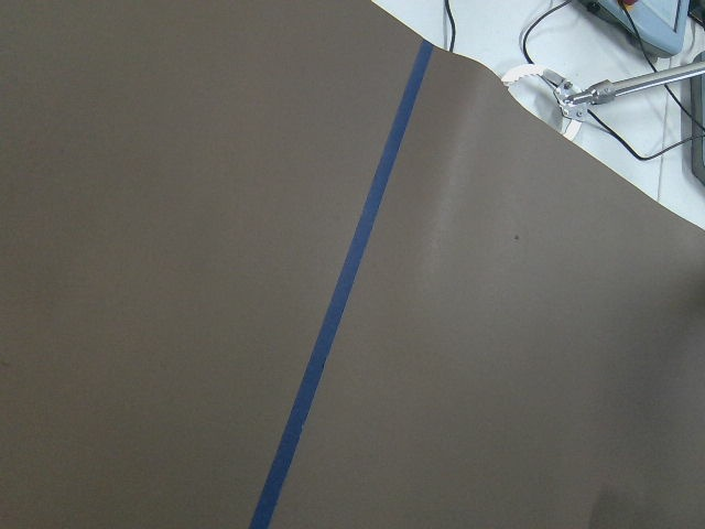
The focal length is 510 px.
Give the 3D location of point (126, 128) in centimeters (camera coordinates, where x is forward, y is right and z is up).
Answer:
(28.3, -12.5, 7.7)

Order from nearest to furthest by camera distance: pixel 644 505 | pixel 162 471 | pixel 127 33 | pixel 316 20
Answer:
pixel 162 471 → pixel 127 33 → pixel 316 20 → pixel 644 505

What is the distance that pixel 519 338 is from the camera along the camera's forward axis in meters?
0.373

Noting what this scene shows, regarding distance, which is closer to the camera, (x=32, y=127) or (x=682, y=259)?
(x=32, y=127)

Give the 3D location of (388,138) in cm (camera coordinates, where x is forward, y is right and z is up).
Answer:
(36.0, 2.5, 9.1)

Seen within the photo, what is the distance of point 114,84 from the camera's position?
28.5cm

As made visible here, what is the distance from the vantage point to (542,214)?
41.1 centimetres

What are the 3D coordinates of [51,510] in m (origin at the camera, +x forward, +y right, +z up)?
(0.231, -0.137, -0.110)

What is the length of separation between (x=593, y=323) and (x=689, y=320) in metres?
0.126

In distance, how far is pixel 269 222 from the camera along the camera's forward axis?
30.7cm

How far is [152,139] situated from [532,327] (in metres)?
0.287

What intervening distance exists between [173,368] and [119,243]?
0.072 meters

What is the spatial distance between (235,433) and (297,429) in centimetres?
3.5

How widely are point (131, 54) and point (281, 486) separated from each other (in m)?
0.256

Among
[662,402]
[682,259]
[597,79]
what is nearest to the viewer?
[662,402]

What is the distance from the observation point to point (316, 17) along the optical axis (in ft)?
1.166

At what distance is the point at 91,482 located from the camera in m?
0.240

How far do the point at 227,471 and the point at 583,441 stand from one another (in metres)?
0.260

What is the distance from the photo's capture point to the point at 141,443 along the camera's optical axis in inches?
9.95

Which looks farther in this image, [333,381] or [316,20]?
[316,20]

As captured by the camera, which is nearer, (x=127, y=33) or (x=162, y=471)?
(x=162, y=471)

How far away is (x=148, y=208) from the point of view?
0.278 m

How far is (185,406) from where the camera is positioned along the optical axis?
0.265m
